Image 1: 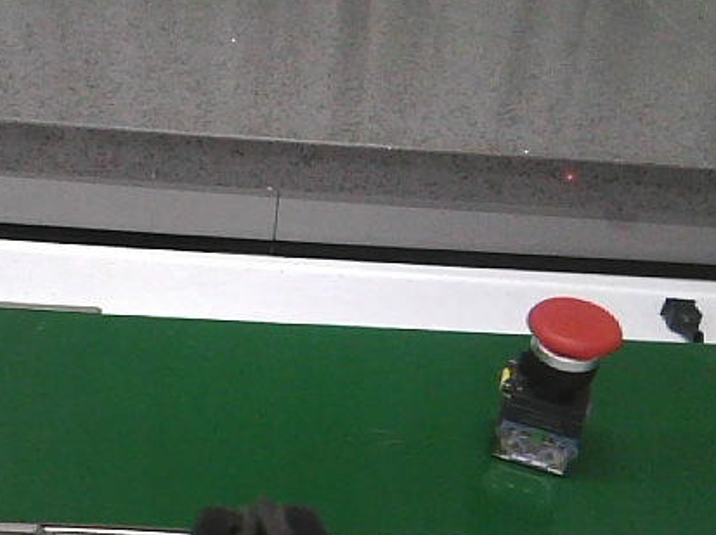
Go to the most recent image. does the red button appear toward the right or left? Right
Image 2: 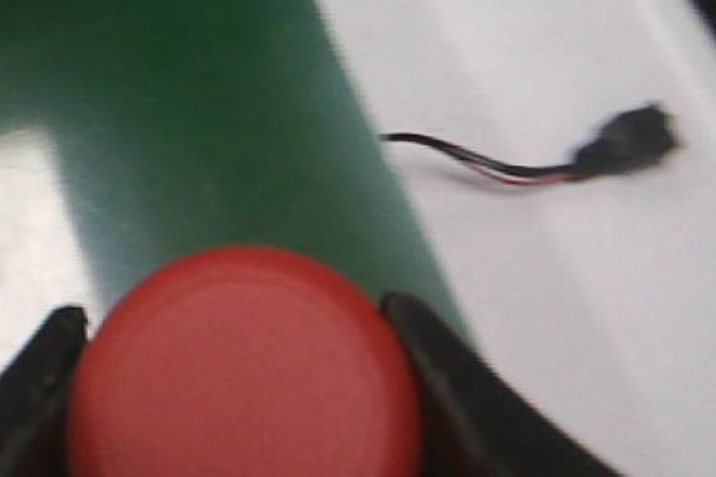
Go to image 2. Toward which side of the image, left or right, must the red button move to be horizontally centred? Right
